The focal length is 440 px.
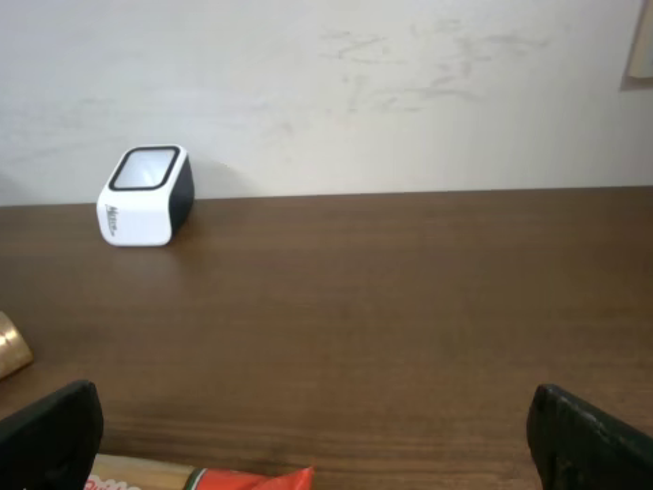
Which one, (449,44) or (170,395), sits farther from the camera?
(449,44)

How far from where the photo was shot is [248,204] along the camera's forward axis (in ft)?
2.03

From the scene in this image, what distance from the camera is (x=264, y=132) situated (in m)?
0.59

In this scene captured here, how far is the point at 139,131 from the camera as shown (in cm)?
60.1

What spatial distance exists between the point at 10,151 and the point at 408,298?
24.00 inches

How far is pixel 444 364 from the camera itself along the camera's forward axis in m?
0.34

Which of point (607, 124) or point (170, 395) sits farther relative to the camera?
point (607, 124)

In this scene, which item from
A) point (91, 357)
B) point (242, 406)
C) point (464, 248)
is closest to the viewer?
point (242, 406)

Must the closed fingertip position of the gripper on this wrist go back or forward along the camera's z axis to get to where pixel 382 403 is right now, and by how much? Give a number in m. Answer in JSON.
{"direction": "forward", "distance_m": 0.211}

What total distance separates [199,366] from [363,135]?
0.37 metres

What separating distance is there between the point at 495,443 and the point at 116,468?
21.7 cm

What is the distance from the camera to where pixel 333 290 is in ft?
1.40

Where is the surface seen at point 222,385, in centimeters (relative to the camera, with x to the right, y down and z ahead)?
(-7.8, 10.5, 32.6)

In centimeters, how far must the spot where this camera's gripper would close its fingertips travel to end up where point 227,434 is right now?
22.3

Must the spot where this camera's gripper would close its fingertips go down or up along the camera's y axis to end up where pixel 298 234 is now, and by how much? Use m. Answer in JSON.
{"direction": "up", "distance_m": 0.047}

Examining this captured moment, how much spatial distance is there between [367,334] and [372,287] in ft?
0.22

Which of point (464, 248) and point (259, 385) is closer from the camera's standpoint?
point (259, 385)

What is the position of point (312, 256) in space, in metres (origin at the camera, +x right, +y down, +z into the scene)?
(-0.016, 0.013, 0.483)

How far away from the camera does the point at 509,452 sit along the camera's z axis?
269mm

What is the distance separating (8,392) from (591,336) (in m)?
0.46

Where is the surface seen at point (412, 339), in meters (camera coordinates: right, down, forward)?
(0.070, 0.077, 0.361)

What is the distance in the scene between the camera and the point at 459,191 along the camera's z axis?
0.62m

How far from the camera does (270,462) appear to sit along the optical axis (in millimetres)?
271

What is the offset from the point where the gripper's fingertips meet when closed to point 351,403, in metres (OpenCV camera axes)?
(0.020, 0.075, 0.212)

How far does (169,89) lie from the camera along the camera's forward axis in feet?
1.87

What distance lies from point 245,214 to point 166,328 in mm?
235

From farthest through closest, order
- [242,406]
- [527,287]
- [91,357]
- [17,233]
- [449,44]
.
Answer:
[17,233] → [449,44] → [527,287] → [91,357] → [242,406]
